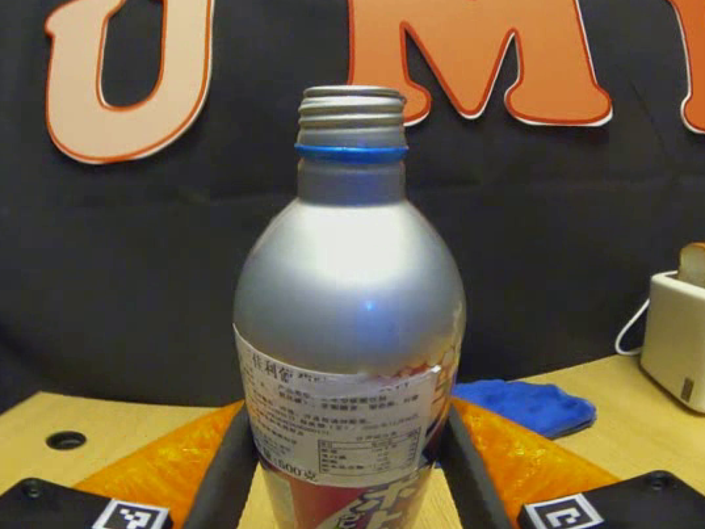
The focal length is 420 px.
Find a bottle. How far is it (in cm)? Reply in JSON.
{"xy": [351, 286], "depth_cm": 8.8}
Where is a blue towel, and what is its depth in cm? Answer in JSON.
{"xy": [531, 404], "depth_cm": 37.9}
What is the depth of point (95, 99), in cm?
44.1
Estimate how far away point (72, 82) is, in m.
0.44
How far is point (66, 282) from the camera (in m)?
0.45
